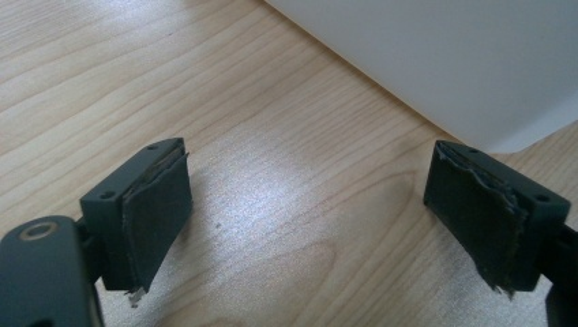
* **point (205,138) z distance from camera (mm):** 149
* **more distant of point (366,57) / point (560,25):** point (366,57)
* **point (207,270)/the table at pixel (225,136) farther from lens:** table at pixel (225,136)
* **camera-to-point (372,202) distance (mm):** 139
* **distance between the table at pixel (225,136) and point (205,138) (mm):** 10
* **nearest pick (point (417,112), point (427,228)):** point (427,228)
